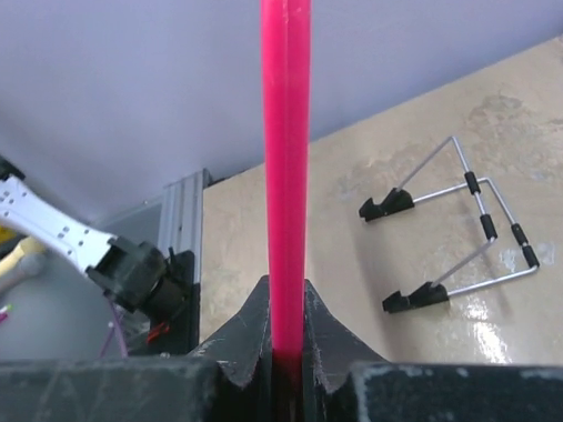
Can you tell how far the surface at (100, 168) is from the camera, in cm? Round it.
Around 84 cm
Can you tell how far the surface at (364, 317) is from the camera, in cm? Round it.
Around 53 cm
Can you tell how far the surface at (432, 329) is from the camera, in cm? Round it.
Around 48 cm
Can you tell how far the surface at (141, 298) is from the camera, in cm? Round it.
Around 58 cm
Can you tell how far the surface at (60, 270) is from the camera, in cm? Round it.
Around 87 cm
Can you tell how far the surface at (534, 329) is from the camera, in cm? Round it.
Around 43 cm
